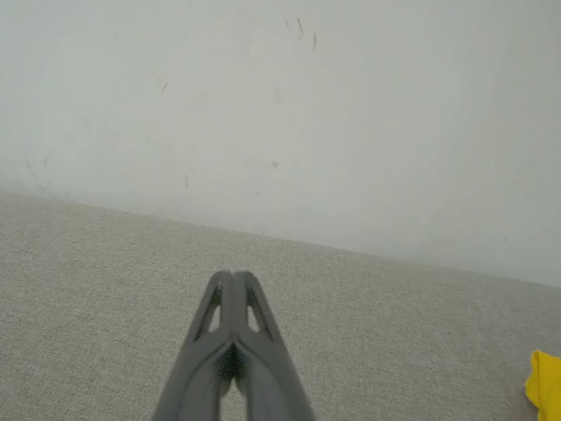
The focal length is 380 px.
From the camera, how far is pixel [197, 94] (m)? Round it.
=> Approximately 0.48 m
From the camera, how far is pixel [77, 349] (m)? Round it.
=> Approximately 0.25 m
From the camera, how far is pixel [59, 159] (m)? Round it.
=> Approximately 0.56 m
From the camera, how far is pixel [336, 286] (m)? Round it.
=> Approximately 0.36 m
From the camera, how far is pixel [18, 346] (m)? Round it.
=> Approximately 0.24 m
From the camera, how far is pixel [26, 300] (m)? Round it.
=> Approximately 0.28 m
